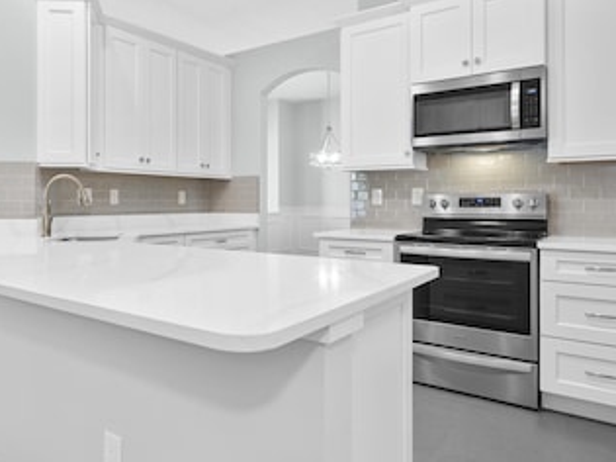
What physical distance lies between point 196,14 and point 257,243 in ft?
7.94

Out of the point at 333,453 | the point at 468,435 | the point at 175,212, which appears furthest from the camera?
the point at 175,212

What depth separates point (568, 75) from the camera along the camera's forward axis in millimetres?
3072

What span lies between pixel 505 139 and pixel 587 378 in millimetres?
1345

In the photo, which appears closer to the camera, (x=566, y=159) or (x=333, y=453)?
(x=333, y=453)

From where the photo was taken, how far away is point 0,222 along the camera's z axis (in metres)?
2.78

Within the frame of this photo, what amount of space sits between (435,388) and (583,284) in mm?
1007

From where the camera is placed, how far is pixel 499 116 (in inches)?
127

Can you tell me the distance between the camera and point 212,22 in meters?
4.77

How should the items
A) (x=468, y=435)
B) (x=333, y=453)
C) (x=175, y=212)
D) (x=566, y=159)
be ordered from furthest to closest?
1. (x=175, y=212)
2. (x=566, y=159)
3. (x=468, y=435)
4. (x=333, y=453)

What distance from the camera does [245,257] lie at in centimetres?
186

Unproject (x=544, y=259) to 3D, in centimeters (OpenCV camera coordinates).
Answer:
(120, 13, 293)

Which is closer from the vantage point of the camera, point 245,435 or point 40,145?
point 245,435

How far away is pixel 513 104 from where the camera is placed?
316cm

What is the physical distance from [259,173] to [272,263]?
147 inches

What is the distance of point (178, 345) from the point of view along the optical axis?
4.08 ft

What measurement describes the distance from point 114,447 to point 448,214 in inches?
109

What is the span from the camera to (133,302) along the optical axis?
3.35 feet

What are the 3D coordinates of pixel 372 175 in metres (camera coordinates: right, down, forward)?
(0.46, -0.45, 4.05)

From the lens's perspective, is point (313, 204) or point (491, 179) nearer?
point (491, 179)

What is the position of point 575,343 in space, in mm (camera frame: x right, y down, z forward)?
(1315, 553, 2887)

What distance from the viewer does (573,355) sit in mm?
2892

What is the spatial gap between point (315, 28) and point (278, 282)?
174 inches
